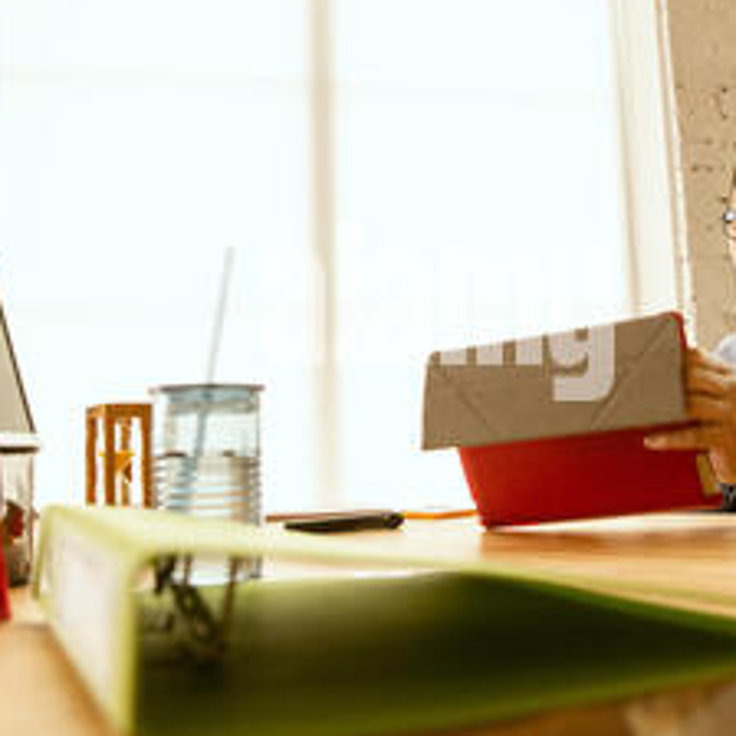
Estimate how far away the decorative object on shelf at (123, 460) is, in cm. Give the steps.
Edges: (119, 402), (118, 507)
True size: about 13.0 cm
Apparent size = sqrt((119 - 118)^2 + (507 - 402)^2) = 105 px
Focal length: about 900 px
Depth = focal length * true size / apparent size = 900 * 13.0 / 105 = 111.4 cm
